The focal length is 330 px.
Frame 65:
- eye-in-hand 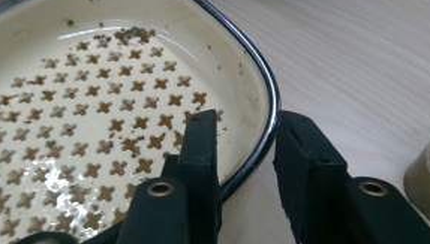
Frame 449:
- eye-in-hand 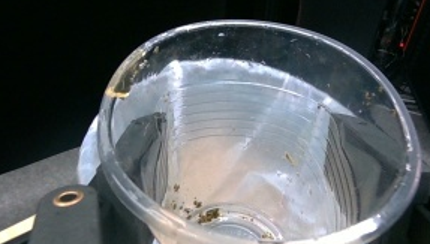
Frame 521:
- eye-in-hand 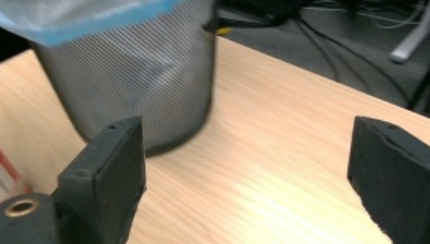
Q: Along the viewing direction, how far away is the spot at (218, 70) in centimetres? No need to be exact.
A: 51
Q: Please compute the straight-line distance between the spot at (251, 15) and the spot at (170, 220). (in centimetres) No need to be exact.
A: 171
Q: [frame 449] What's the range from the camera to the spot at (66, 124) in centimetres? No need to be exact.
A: 130
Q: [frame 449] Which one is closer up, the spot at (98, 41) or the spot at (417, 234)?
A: spot at (417, 234)
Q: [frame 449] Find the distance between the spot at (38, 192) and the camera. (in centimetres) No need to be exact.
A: 121
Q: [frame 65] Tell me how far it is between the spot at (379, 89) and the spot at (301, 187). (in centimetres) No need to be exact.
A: 22
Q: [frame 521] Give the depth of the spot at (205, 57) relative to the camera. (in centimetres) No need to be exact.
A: 35
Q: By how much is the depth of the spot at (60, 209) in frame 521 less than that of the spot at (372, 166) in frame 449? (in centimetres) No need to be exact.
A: 2
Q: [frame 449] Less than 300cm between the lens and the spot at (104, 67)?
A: yes
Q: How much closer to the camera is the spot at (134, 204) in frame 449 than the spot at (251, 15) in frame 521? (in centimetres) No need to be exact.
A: 180
